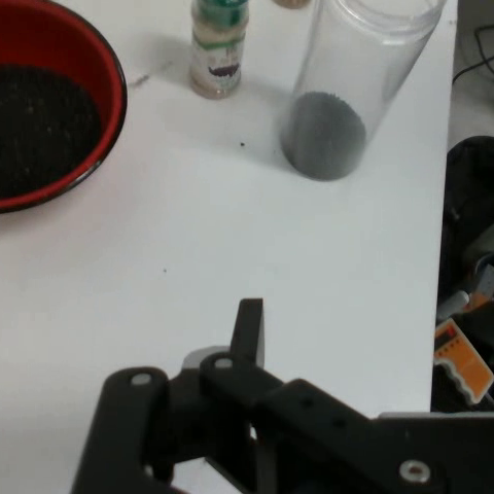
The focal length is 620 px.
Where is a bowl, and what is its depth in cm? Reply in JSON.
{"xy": [31, 113], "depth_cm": 40.4}
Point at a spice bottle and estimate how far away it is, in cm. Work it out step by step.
Position in the image: (216, 50)
Endpoints: (191, 48), (243, 49)
Size in the image = √((243 - 191)² + (49 - 48)²) = 52 px
True size ≈ 3.6 cm
Depth = focal length × true size / size in the image = 620 × 3.6 / 52 = 42.9 cm
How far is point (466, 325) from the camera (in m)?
0.810
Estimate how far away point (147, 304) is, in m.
0.411
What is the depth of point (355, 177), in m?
0.468
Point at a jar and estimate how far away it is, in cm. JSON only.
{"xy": [344, 93], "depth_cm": 35.8}
